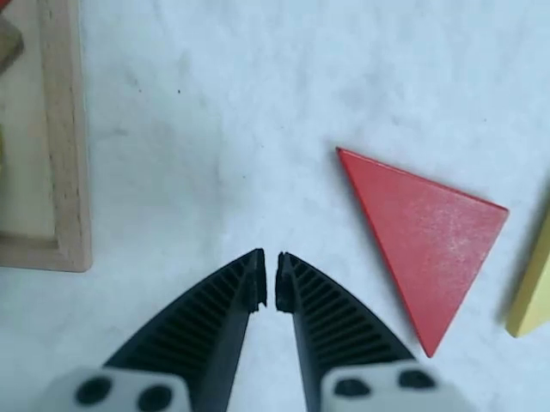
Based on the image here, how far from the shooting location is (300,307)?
3.98 inches

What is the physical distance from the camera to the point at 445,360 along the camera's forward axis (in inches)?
6.64

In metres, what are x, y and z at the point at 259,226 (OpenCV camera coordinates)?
(-0.010, 0.008, 0.152)

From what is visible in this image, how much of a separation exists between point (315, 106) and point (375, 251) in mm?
61

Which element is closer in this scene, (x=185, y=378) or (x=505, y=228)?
(x=185, y=378)

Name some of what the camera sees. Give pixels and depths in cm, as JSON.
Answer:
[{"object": "red triangle", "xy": [425, 232], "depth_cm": 14.5}, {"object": "table", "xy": [258, 103], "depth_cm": 14.0}]

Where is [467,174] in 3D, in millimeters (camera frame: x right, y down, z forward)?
(69, -12, 147)

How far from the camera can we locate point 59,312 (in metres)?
0.163

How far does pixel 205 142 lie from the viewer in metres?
0.144

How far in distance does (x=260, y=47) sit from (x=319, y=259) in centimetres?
8.3

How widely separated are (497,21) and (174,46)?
0.365 ft

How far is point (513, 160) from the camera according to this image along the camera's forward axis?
14.5 cm

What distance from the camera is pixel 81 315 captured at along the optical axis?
163 mm

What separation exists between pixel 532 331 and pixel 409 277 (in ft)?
0.213

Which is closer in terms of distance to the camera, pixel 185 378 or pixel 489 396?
pixel 185 378

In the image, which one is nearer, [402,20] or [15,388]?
[402,20]

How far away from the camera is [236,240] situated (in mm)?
154

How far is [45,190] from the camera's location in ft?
0.484
